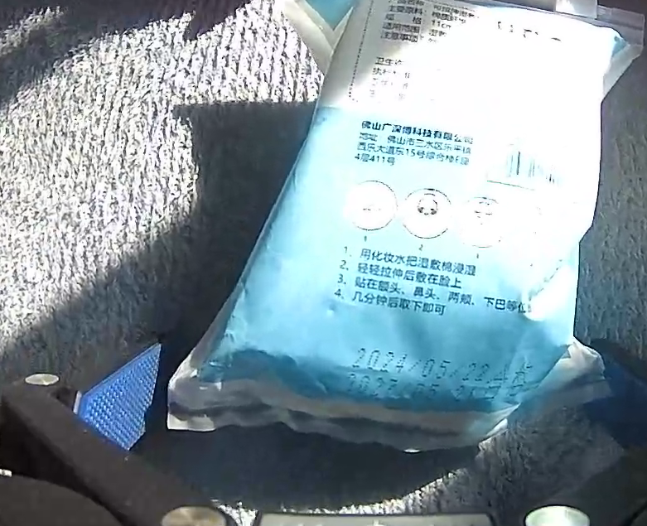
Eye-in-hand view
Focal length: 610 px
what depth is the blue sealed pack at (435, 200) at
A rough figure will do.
117 mm
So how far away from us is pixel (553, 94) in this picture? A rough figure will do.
120 mm
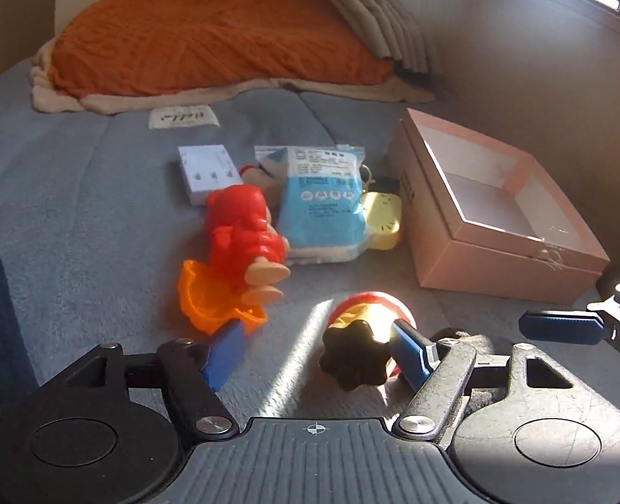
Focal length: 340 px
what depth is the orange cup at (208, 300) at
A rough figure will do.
189 mm
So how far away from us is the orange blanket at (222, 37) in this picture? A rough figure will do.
439 mm
